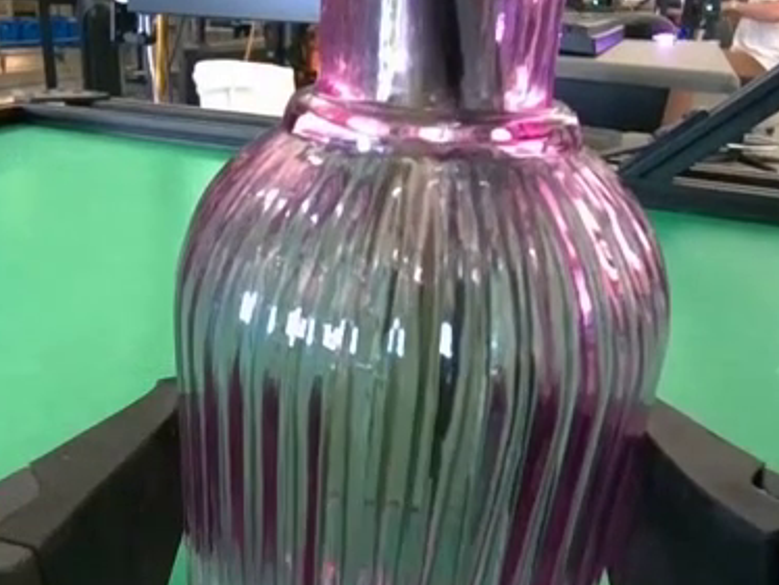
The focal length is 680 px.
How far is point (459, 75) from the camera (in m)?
0.077
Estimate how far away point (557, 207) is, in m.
0.076
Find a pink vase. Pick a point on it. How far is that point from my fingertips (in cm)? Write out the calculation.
Where the fingertips would meet: pixel (374, 411), depth ≈ 11.0 cm
Pink vase: pixel (421, 392), depth ≈ 7.2 cm
Forward = object depth - fingertip depth = 7.2 - 11.0 = -3.8 cm
Right of the fingertips ≈ 0.2 cm
Down from the fingertips ≈ -0.9 cm
Distance = √(forward² + right² + down²) = √((-3.8)² + 0.2² + (-0.9)²) = 3.9 cm
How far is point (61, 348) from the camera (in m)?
0.238
